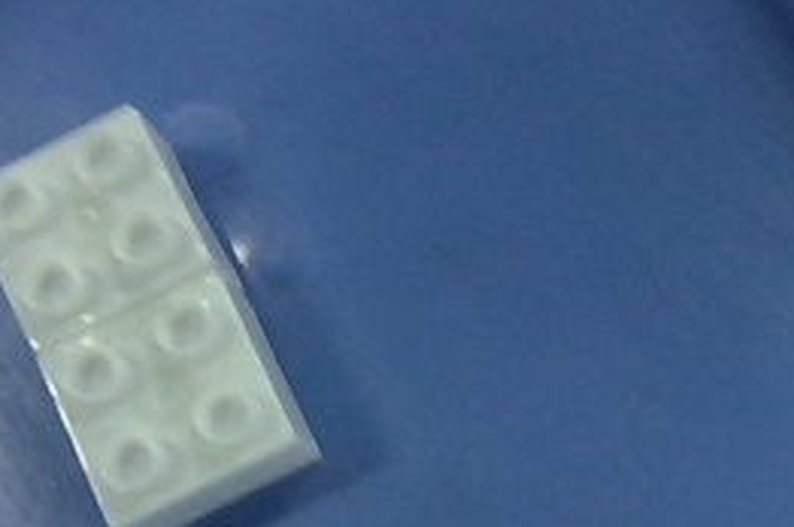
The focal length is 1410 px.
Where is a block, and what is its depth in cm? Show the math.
Pixel: (116, 274)
Edge pixels: (48, 142), (221, 503)
Apparent span = √((221 − 48)² + (503 − 142)²) = 400 px
True span ≈ 6.7 cm
Depth = focal length × true span / apparent span = 1410 × 6.7 / 400 = 23.6 cm
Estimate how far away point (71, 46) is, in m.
0.259
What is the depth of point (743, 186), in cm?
24.9
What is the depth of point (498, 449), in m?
0.239
